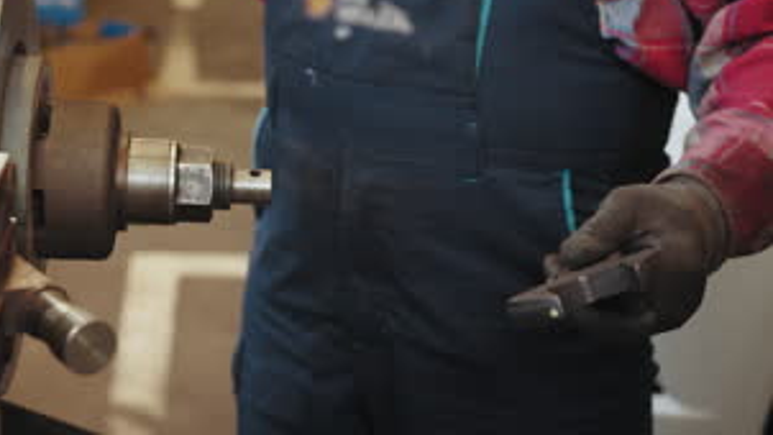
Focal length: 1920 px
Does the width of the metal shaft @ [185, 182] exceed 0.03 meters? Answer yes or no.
yes
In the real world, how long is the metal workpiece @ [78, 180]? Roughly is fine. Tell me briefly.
0.1 meters, roughly.
